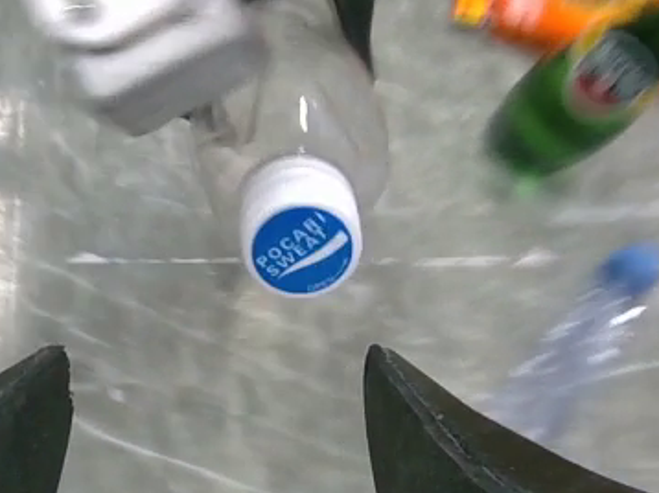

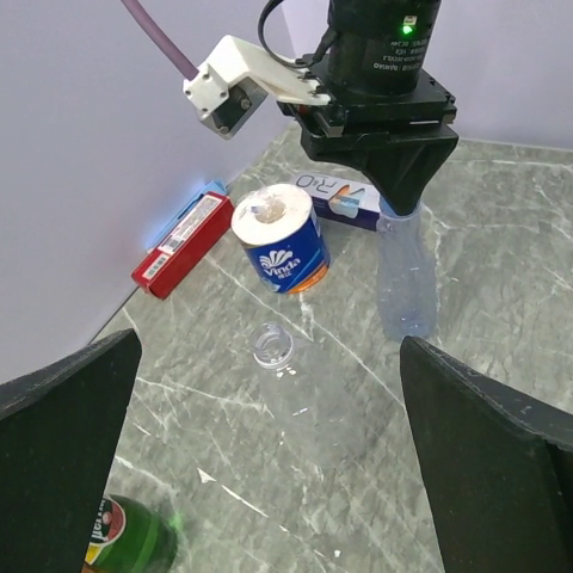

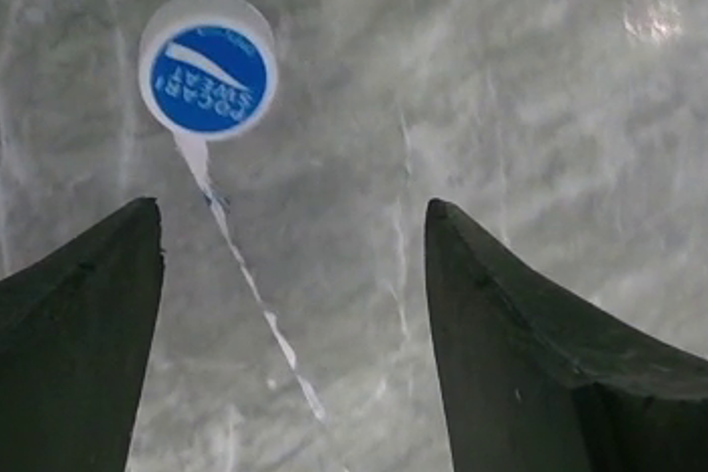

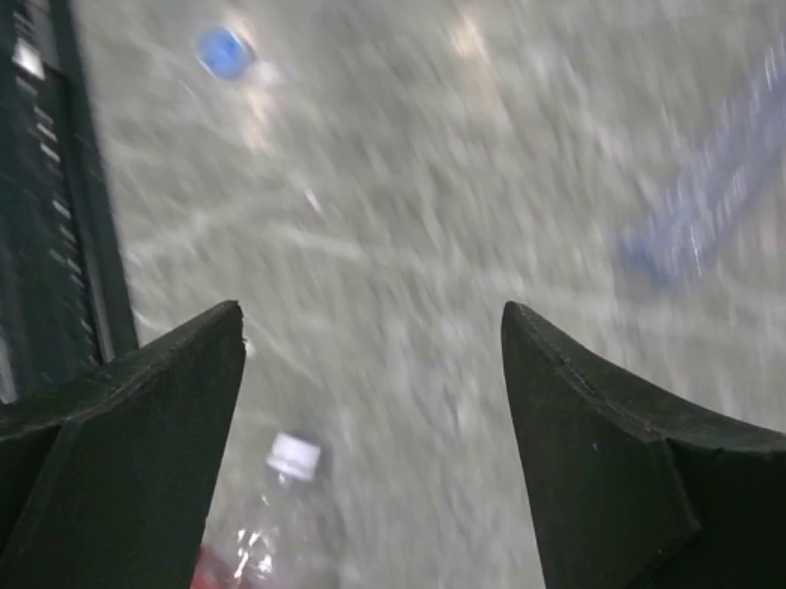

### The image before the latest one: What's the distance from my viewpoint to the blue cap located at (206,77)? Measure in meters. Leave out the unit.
0.168

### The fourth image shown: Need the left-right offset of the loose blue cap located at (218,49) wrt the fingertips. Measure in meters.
0.106 to the left

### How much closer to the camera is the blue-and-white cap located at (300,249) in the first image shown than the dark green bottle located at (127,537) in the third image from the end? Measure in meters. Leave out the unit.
0.225

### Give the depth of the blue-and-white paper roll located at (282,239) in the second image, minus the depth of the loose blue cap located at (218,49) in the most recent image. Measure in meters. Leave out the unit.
0.179

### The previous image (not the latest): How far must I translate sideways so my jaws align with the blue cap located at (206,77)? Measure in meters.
0.018 to the left

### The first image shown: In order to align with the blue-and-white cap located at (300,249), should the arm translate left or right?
right

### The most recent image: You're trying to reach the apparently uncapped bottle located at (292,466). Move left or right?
left

